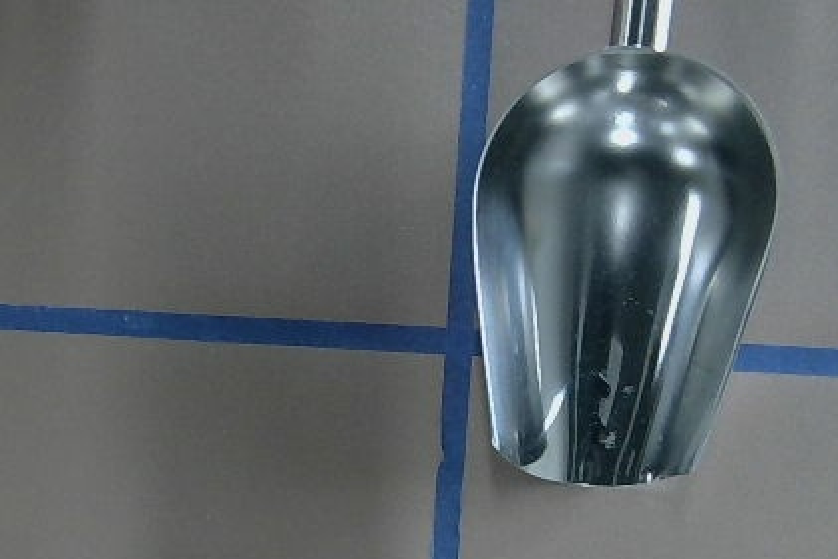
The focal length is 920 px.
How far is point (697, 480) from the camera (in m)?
0.33
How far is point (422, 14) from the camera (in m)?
0.34
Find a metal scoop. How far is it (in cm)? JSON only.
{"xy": [622, 265], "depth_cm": 30.2}
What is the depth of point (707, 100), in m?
0.29
